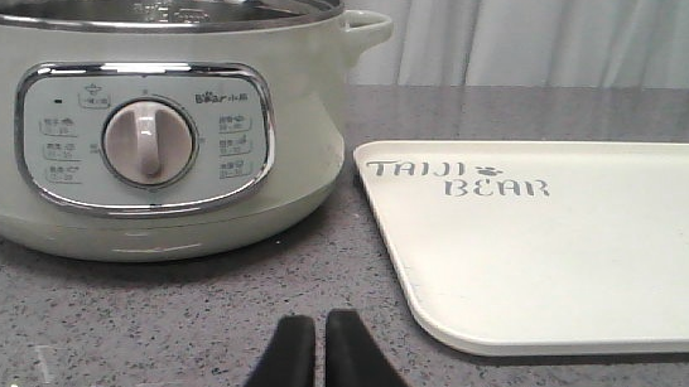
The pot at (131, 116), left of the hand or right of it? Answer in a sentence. The lateral correction needed for the pot at (131, 116) is to the left.
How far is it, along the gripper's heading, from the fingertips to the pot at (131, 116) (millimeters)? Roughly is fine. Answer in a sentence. The remaining forward travel before the fingers are even with the pot at (131, 116) is 177 mm.
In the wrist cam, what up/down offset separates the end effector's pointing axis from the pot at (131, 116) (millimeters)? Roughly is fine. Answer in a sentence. Viewed through the wrist-mounted camera, the pot at (131, 116) is displaced vertically from the gripper's boresight by 2 mm up.
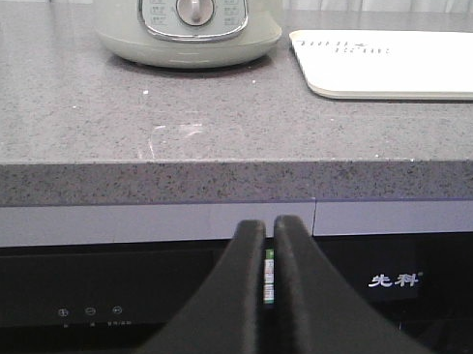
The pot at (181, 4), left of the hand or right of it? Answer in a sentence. The lateral correction needed for the pot at (181, 4) is to the left.
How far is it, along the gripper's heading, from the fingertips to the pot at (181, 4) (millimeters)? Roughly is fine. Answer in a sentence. The remaining forward travel before the fingers are even with the pot at (181, 4) is 427 mm.
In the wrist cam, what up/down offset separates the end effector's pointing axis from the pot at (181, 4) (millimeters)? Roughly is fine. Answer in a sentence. Viewed through the wrist-mounted camera, the pot at (181, 4) is displaced vertically from the gripper's boresight by 8 mm up.
